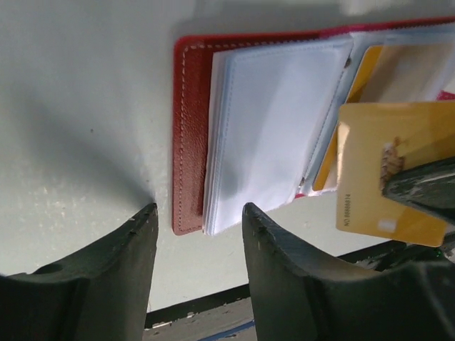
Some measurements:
Test item: indicate whether the card at 395,136 is located left or right of the gripper. Answer: It's right for the card at 395,136.
Checking: how far is the card at 395,136 from my camera right now? Answer: Its depth is about 14.7 cm.
